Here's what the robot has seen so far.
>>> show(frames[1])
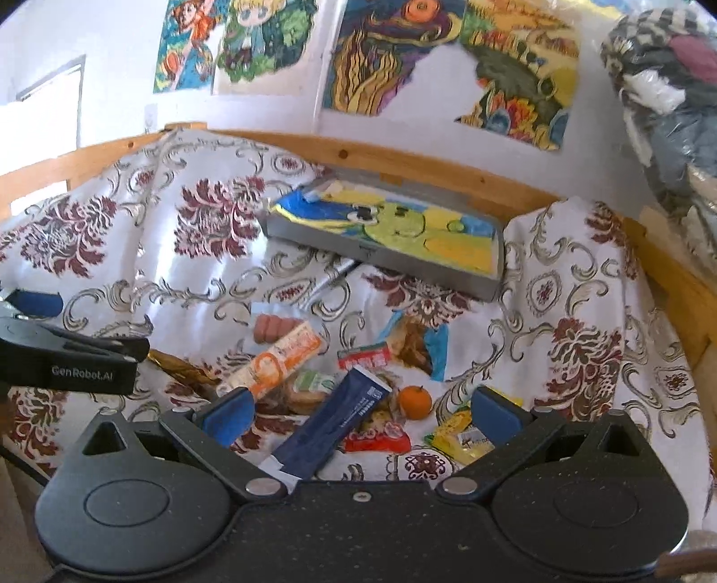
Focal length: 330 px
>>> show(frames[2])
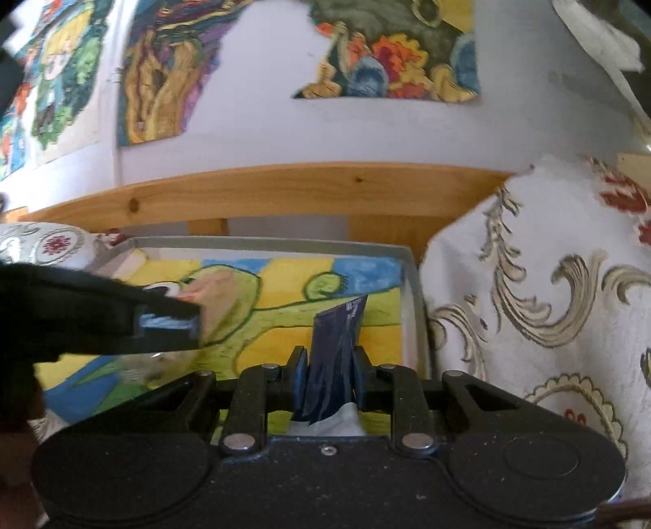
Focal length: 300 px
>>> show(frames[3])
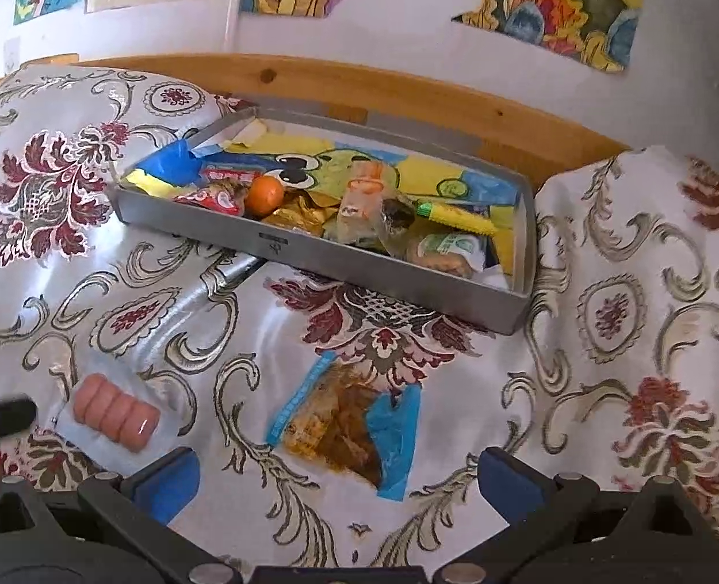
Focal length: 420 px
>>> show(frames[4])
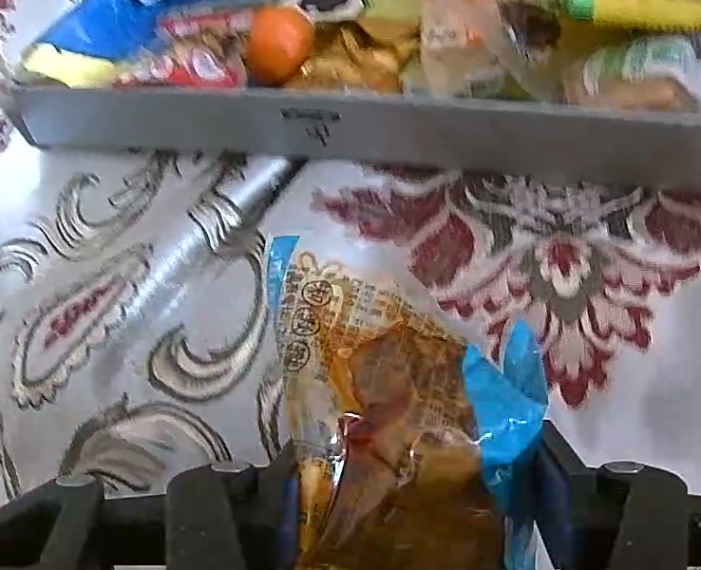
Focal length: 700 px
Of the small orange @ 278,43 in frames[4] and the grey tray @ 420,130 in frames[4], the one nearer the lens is the grey tray.
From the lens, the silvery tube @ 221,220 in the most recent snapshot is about 10.9 in away.
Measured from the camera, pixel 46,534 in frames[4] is 3.3 in away.
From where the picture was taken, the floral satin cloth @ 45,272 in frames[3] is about 11.9 in away.
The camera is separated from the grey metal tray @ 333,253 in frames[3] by 11.9 in.
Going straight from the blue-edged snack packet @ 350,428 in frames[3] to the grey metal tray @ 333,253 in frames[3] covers 4.8 in.
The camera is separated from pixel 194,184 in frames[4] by 12.2 in.
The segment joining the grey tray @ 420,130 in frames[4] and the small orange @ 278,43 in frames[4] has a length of 3.7 in.
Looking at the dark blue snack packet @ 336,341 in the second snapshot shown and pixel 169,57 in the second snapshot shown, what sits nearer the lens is the dark blue snack packet @ 336,341 in the second snapshot shown.
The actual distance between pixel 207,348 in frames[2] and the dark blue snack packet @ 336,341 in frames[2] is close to 4.8 in.
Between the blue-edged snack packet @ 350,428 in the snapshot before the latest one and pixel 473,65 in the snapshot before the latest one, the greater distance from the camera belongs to pixel 473,65 in the snapshot before the latest one.
